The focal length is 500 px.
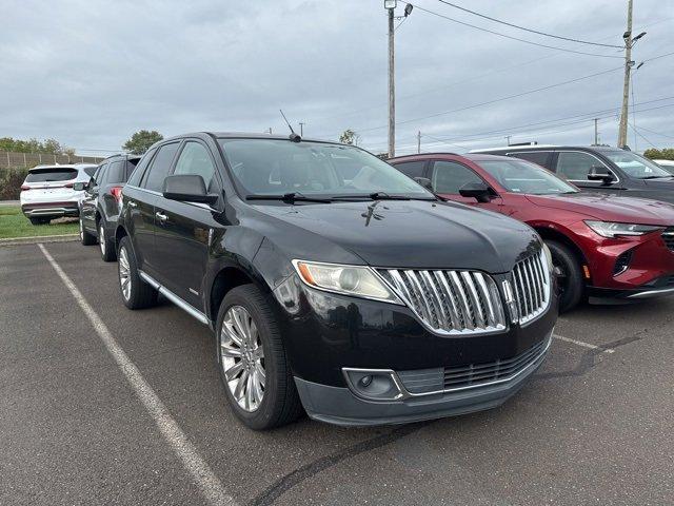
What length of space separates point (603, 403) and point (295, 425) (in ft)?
6.20

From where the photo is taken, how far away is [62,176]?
45.6ft

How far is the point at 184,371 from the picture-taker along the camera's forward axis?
3.62 meters

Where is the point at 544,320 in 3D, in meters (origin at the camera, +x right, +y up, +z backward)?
(1.15, -0.37, -2.76)

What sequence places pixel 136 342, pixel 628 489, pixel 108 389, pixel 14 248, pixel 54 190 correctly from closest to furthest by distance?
1. pixel 628 489
2. pixel 108 389
3. pixel 136 342
4. pixel 14 248
5. pixel 54 190

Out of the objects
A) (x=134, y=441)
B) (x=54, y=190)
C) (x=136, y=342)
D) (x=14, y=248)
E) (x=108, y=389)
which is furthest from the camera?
(x=54, y=190)

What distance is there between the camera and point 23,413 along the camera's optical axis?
3.00 m

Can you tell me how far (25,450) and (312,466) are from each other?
1.50m

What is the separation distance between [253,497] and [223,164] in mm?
2122

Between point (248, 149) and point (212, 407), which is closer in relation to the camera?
point (212, 407)

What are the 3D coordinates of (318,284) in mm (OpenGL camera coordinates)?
(-86, -144, -2328)

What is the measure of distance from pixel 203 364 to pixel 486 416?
2.05 metres

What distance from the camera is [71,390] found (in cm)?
331

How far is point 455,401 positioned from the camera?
237 centimetres

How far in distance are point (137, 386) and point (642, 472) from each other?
2976 mm

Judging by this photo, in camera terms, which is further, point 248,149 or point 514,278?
point 248,149

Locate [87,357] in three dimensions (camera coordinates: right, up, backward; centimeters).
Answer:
(-194, -82, -391)

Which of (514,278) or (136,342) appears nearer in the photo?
(514,278)

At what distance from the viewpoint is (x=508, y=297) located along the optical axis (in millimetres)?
2465

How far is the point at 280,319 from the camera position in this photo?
245 cm

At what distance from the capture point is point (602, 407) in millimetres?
3018

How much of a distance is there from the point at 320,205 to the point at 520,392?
5.74 ft

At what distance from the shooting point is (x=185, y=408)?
3061mm
